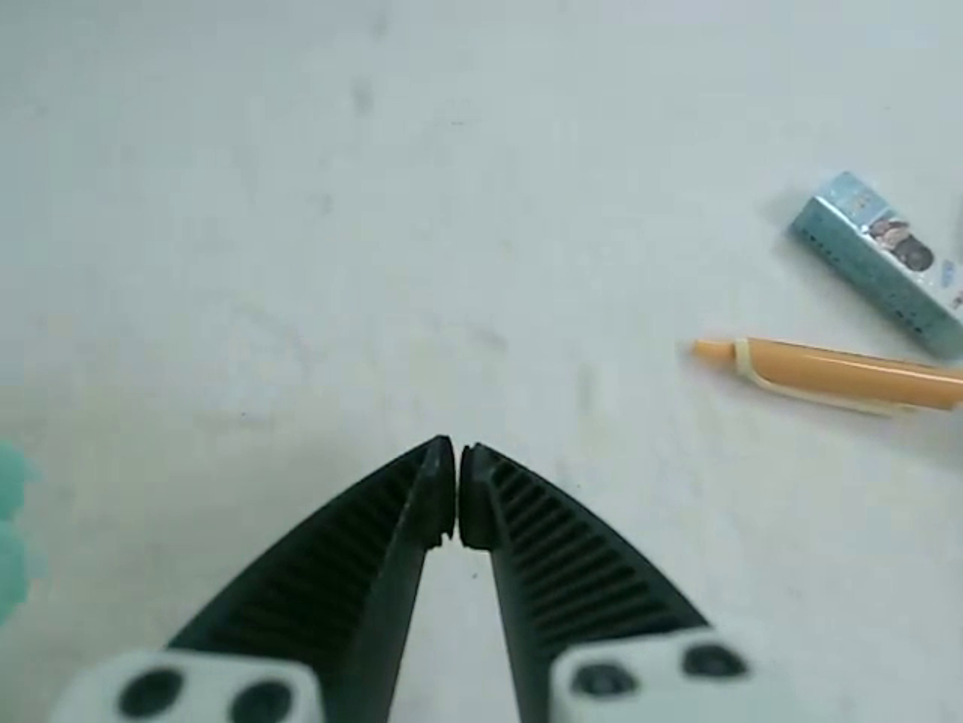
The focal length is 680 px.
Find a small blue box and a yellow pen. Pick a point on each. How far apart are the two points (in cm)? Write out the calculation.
Small blue box: at (880, 264), depth ~ 18.6 cm
Yellow pen: at (850, 378), depth ~ 17.9 cm
Offset across the image ~ 3.3 cm
Depth offset = 18.6 - 17.9 = 0.7 cm
Distance = sqrt(offset across the image**2 + depth offset**2) = sqrt(3.3**2 + 0.7**2) = 3.4 cm
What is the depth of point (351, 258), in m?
0.208
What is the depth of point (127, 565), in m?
0.182
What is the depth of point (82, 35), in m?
0.240
